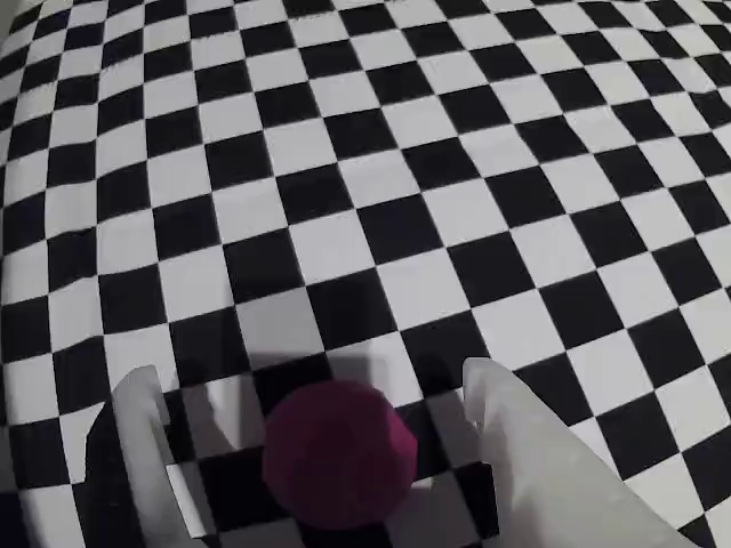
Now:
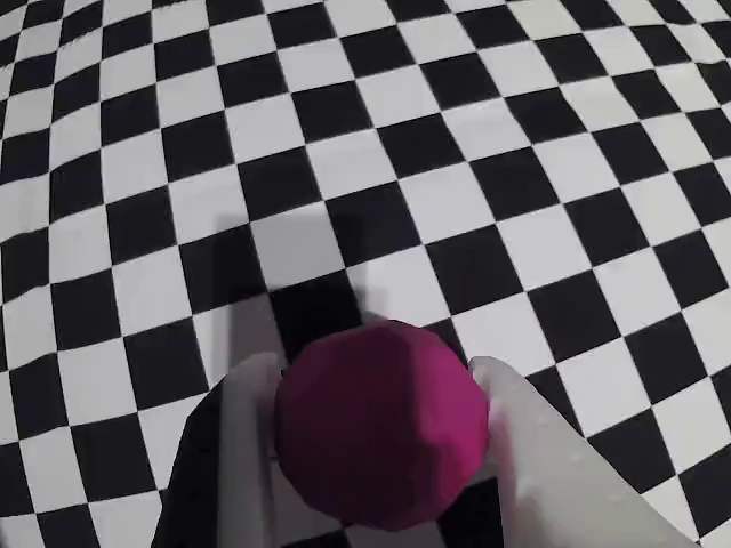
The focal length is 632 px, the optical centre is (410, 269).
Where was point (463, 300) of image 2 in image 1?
[481, 295]
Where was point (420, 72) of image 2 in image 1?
[439, 101]
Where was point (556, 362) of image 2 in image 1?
[566, 349]
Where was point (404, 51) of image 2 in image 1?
[424, 83]
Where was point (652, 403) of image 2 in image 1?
[655, 387]
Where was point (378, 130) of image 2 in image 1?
[402, 151]
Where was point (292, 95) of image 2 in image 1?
[324, 119]
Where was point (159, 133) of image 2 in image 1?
[202, 148]
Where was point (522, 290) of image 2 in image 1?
[534, 287]
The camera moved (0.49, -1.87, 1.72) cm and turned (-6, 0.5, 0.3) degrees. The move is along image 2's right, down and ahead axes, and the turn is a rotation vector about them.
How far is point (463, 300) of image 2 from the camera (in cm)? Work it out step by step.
In image 1: (481, 295)
Lens distortion: small
Without the rotation = (481, 295) rotated by (6, -0.5, -0.3) degrees = (475, 228)
Parallax in y = 228 - 300 = -72 px
Pixels from centre = 228 - 269 = -41 px
Depth = (focal length * move down - pixels from centre * move ahead) / parallax = (632 * (-1.87) - (-41) * 1.72) / (-72) = (-1181.84 - (-70.52)) / (-72) = -1111.32 / (-72) = 15.4 cm
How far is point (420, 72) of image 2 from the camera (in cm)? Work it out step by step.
In image 1: (439, 101)
Lens distortion: too large to triangulate
Depth by eye: about 18.6 cm
